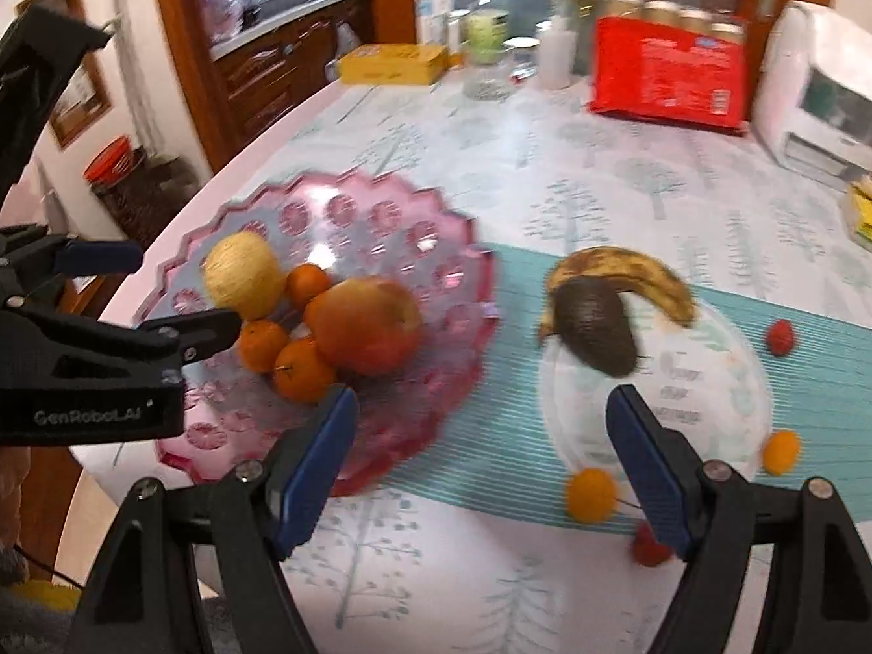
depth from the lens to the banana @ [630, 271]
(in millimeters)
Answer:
318
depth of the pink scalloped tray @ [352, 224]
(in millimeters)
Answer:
331
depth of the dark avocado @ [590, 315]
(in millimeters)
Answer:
262
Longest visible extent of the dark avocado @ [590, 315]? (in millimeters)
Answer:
73
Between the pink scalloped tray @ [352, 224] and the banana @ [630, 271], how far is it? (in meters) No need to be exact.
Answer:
0.24
